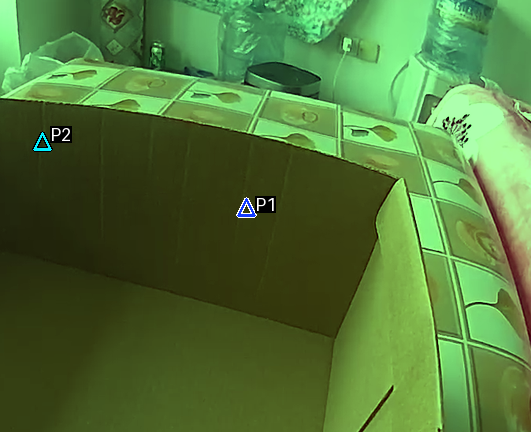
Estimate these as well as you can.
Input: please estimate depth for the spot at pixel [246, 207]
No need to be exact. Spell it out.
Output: Two hundred seventy-one millimetres
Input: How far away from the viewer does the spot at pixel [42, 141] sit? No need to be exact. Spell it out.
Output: Two hundred sixty-five millimetres
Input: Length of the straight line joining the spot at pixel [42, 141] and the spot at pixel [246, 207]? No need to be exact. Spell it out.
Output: One hundred twenty-five millimetres
